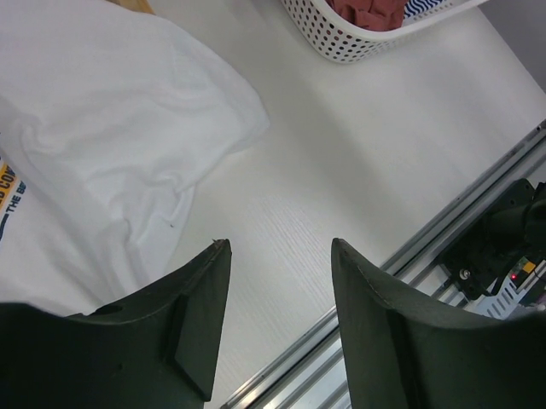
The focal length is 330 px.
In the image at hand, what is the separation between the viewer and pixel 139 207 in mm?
332

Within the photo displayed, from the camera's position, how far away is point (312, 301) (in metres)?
0.371

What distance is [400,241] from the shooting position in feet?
1.361

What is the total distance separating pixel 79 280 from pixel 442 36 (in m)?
0.580

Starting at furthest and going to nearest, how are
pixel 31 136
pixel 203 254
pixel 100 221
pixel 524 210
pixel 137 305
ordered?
pixel 524 210
pixel 100 221
pixel 31 136
pixel 203 254
pixel 137 305

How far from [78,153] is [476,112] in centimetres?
52.5

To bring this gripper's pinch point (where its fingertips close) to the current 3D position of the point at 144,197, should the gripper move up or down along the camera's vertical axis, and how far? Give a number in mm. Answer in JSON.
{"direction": "up", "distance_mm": 27}

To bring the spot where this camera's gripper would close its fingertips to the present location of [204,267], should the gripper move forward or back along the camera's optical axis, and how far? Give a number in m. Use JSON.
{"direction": "back", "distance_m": 0.041}

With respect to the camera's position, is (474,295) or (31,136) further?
(474,295)

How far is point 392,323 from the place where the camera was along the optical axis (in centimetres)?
6.8

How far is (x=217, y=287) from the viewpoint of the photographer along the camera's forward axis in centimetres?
12.2

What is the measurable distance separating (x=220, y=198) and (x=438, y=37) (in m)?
0.425

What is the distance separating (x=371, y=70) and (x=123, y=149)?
1.118ft

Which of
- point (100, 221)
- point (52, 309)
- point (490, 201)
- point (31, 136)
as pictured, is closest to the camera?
point (52, 309)

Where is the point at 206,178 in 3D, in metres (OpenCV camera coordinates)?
(-0.079, -0.030, 0.371)

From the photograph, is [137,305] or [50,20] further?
[50,20]

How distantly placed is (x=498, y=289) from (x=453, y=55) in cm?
35.0

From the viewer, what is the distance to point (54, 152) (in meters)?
0.291

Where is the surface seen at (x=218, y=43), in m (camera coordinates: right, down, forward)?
(-0.073, -0.203, 0.414)

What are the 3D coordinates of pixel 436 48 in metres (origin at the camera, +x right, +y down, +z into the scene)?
(0.242, -0.238, 0.502)

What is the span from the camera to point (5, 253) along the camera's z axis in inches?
9.41

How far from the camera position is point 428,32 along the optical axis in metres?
0.506

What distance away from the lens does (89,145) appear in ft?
1.012

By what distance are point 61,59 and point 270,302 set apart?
0.310 metres

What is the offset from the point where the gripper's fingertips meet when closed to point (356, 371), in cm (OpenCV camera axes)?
(2.3, 3.2, -4.9)

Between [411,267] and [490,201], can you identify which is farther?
[490,201]

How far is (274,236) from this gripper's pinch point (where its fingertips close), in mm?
227
